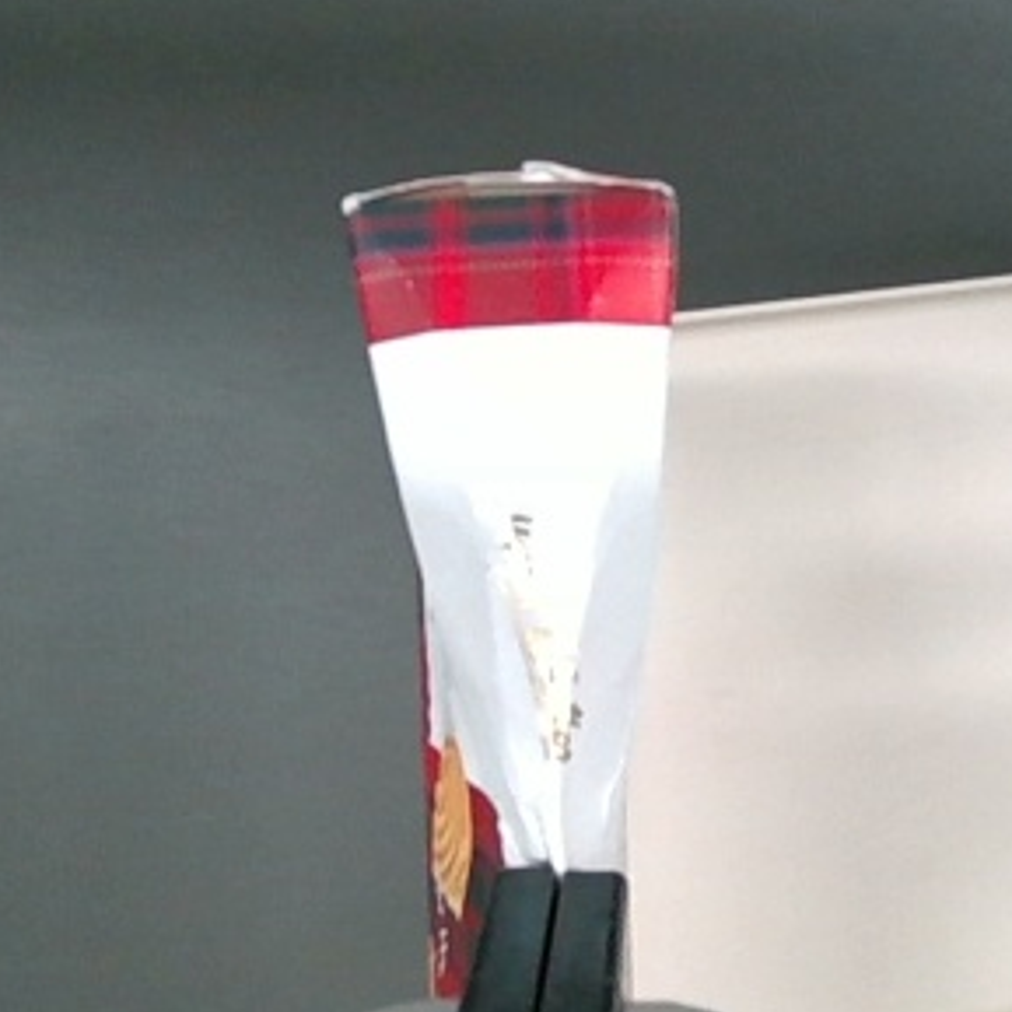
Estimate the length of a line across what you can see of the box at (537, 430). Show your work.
Physical size ≈ 8.1 cm
Edge pixels: (505, 176), (594, 867)
Size in pixels = √((594 - 505)² + (867 - 176)²) = 697 px
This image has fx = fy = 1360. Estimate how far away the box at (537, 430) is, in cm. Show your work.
Distance from the camera = focal length · physical size / size in pixels = 1360 · 8.1 / 697 = 15.8 cm
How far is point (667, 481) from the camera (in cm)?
45.3
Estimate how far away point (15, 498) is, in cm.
42.4
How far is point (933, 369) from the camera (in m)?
0.46
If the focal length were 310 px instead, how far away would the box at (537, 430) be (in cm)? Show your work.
Distance from the camera = focal length · physical size / size in pixels = 310 · 8.1 / 697 = 3.6 cm
